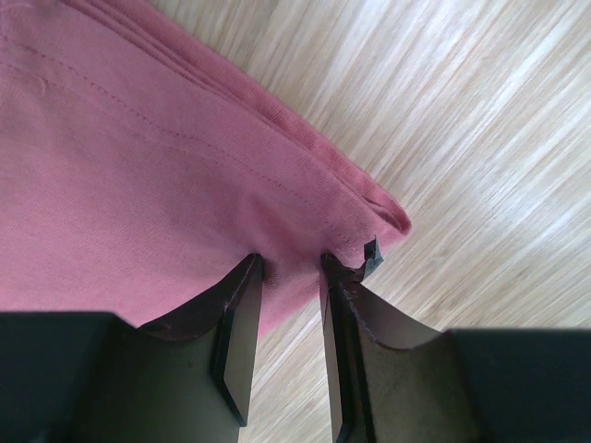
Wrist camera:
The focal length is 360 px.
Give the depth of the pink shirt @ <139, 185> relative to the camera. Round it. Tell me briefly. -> Somewhere near 13 cm.
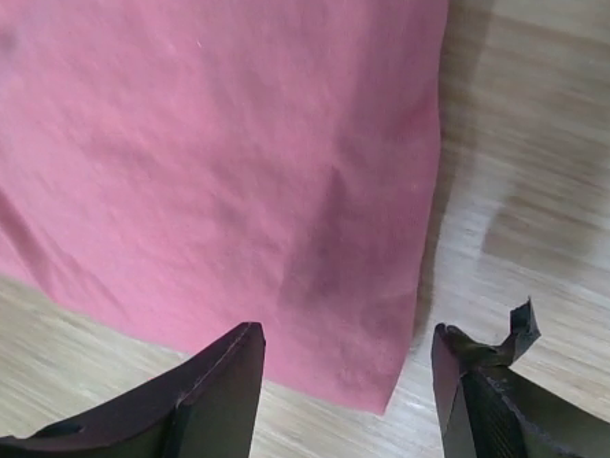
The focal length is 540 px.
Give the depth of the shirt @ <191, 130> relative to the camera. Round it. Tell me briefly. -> Somewhere near 16 cm.
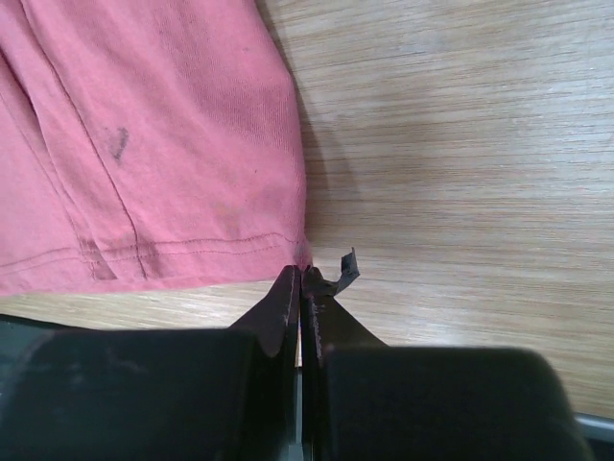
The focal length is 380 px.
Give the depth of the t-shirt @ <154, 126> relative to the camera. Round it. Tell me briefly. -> Somewhere near 16 cm.
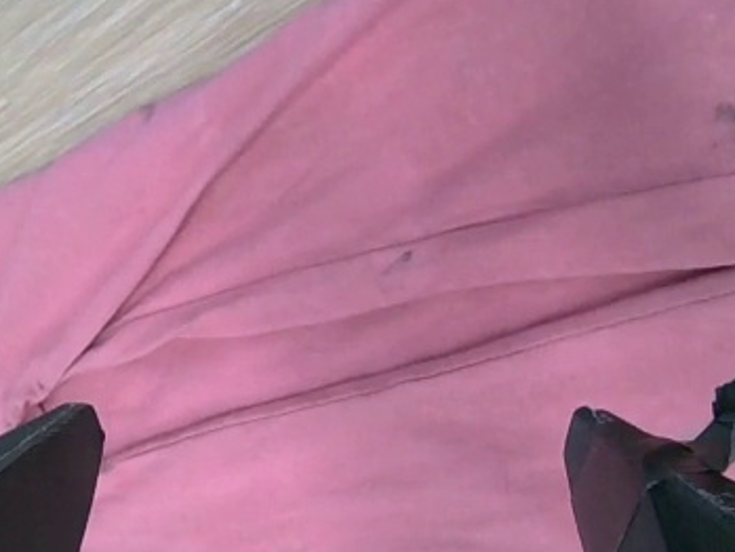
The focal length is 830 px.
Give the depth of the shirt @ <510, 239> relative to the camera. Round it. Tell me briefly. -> Somewhere near 28 cm.
